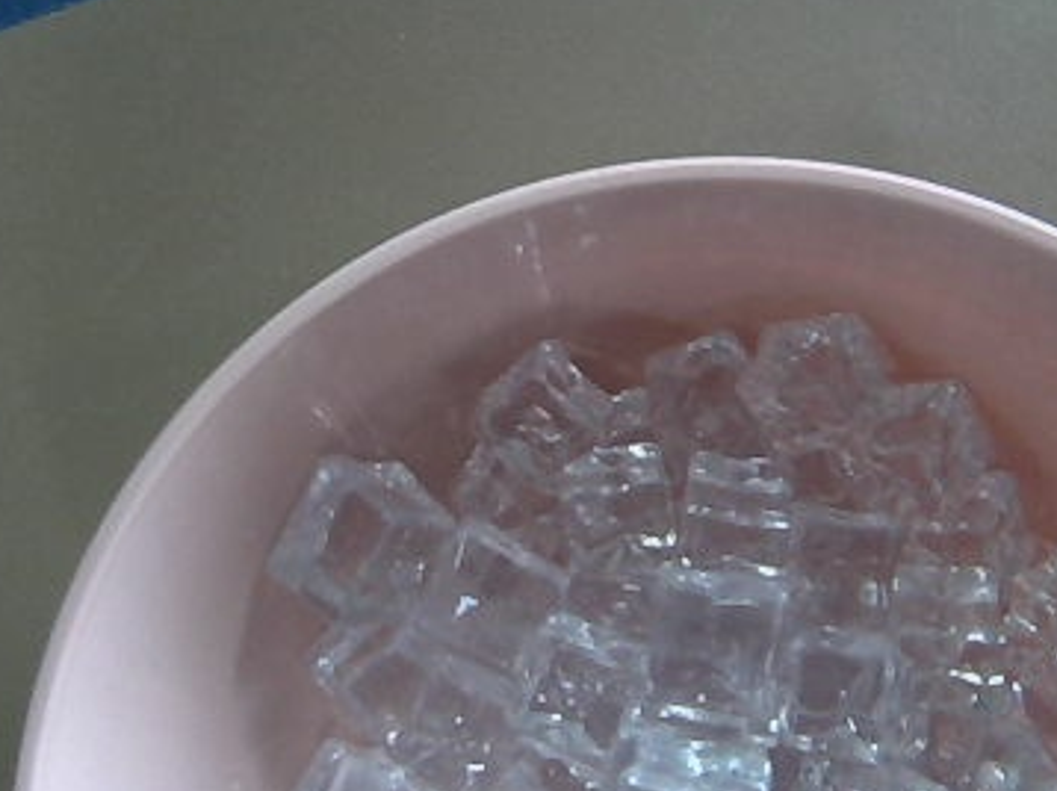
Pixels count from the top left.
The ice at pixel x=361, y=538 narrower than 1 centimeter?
no
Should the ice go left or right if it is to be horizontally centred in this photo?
right
